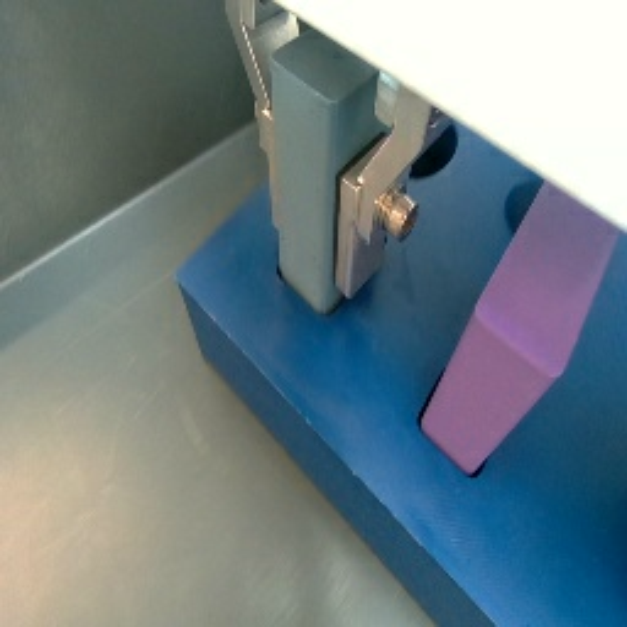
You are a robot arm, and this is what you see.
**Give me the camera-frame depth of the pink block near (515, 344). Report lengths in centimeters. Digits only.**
8.8

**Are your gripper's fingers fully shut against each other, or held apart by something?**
They are held apart, with a grey block between them.

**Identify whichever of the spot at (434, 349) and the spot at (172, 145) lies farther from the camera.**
spot at (172, 145)

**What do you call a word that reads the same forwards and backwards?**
It is called a palindrome.

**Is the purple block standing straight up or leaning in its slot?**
Leaning at an angle

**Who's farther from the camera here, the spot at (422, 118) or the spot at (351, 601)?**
spot at (351, 601)

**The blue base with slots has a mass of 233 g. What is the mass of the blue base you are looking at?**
The blue base has a mass of 233 g.

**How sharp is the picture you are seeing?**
Slightly soft and low-resolution

